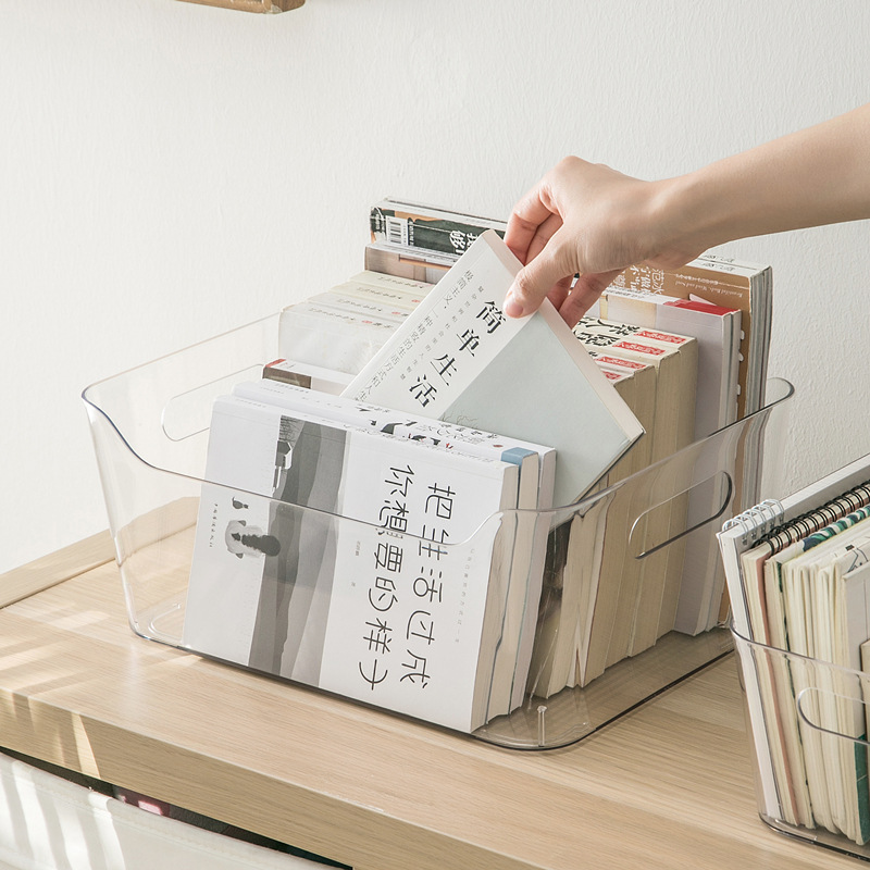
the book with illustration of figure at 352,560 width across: 16 cm
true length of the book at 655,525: 19 cm
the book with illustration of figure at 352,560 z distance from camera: 100 cm
